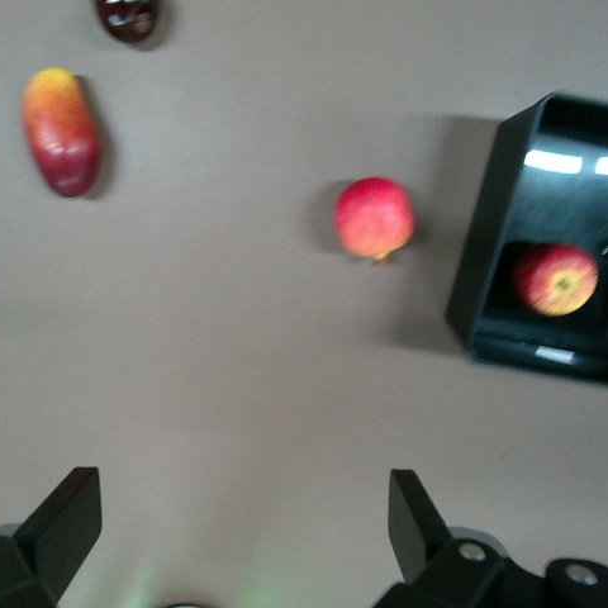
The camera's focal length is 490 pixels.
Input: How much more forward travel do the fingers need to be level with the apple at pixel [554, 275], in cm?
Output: 31.4
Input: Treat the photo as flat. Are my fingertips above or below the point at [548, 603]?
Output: above
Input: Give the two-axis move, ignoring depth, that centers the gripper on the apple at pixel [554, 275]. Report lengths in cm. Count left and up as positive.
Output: (-27.9, 6.8)
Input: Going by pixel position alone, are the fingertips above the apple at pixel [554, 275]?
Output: no
